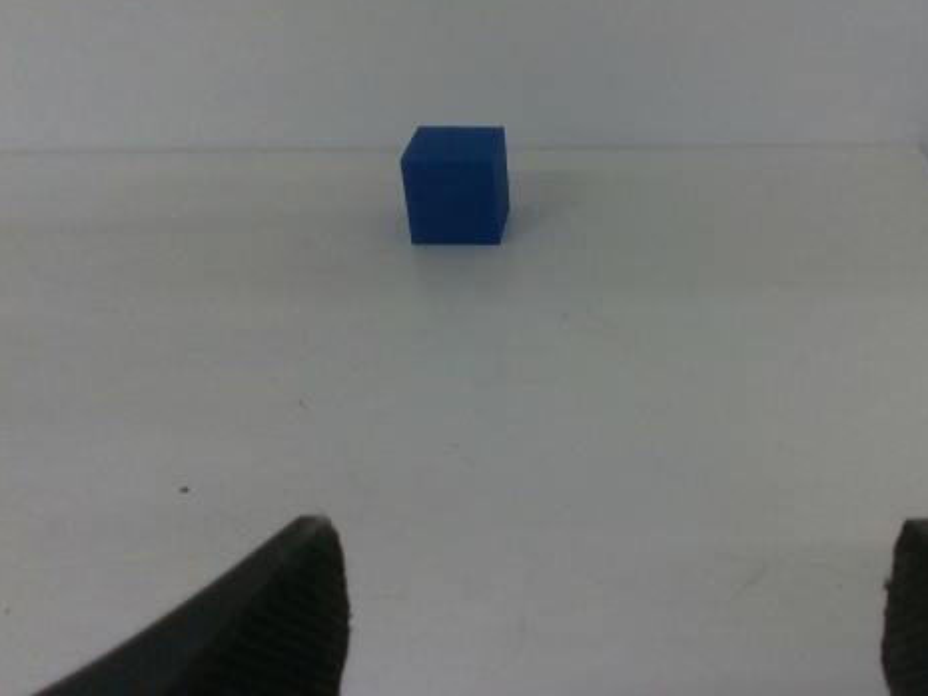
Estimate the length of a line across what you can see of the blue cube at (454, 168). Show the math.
Real size ≈ 6.8 cm
Endpoints: (454, 126), (454, 244)
Size in pixels = 244 - 126 = 118 px
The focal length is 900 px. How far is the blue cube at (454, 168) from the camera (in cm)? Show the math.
Depth = focal length · real size / size in pixels = 900 · 6.8 / 118 = 51.9 cm
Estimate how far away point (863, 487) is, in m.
0.345
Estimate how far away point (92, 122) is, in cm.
64.6
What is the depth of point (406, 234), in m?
0.532
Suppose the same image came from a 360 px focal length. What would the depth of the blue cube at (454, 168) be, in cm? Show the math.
Depth = focal length · real size / size in pixels = 360 · 6.8 / 118 = 20.7 cm
